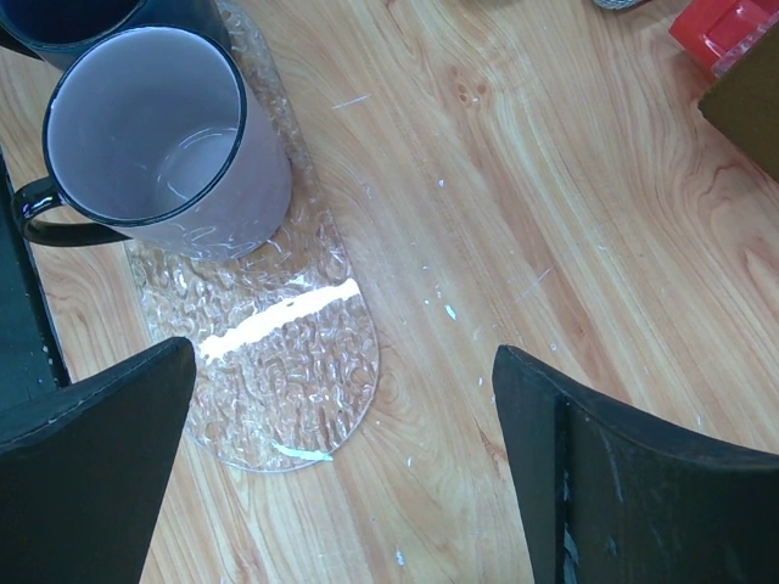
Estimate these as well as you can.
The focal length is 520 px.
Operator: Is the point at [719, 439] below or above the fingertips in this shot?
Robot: Below
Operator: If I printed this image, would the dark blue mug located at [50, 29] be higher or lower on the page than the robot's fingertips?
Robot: Higher
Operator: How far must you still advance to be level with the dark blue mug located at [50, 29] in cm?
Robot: 18 centimeters
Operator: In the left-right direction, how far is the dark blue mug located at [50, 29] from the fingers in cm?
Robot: Left by 15 centimeters
